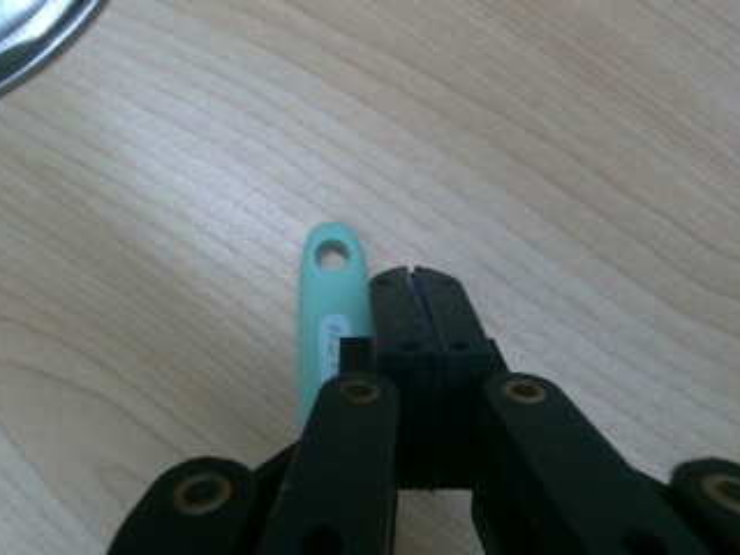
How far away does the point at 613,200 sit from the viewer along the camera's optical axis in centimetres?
12.7

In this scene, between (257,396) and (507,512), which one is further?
(257,396)

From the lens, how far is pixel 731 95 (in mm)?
134

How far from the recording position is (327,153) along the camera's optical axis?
0.418 feet

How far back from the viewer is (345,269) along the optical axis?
11.8 cm

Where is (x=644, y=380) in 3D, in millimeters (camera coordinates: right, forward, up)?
(64, 118, -24)

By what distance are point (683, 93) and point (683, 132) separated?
12 millimetres

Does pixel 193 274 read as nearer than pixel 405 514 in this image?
No

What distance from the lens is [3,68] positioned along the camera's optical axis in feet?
0.418

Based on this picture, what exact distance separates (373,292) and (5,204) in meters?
0.097

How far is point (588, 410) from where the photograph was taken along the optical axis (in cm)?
11.6

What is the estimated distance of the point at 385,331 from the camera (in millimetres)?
82

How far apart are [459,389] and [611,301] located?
0.210 ft

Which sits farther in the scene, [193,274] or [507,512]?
[193,274]

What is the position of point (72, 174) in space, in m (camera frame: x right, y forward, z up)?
(-0.074, 0.125, 0.026)

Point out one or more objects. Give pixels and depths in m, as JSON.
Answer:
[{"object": "mint-green handle", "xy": [327, 313], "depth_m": 0.108}]

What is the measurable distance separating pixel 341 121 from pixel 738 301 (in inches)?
4.26

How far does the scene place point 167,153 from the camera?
12.7 centimetres
